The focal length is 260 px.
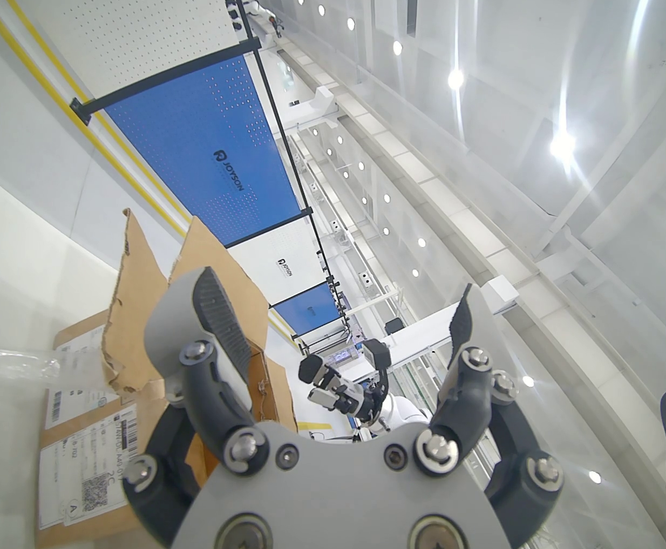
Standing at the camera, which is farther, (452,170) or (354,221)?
(354,221)

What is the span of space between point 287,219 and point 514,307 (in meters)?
7.653

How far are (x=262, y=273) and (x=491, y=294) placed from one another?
6.330 m

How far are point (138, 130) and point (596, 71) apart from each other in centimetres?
683.7

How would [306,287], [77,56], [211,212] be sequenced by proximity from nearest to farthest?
[77,56], [211,212], [306,287]

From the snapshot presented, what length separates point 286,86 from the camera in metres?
10.760

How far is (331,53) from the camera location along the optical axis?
1049.0cm

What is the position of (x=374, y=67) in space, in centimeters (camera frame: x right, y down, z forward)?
(147.3, -745.2, 894.5)

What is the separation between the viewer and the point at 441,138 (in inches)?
317.43

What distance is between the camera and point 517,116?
5719 millimetres

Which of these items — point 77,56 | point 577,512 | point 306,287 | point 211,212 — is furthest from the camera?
point 577,512

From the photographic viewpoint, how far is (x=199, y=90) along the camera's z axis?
168.9 cm

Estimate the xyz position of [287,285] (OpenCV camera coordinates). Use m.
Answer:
(-0.636, 0.148, 3.666)

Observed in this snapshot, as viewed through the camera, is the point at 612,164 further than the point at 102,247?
Yes

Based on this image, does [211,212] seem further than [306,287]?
No

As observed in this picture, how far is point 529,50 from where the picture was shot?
469.7 centimetres

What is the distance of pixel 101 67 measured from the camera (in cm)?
143.0

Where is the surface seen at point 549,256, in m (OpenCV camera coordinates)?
(6.021, -0.489, 6.770)

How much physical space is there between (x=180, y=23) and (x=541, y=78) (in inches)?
264.32

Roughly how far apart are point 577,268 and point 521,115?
4.118m

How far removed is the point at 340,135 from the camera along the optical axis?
10.498 metres

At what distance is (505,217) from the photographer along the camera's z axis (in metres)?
7.342

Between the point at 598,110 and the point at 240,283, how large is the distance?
695.1 cm
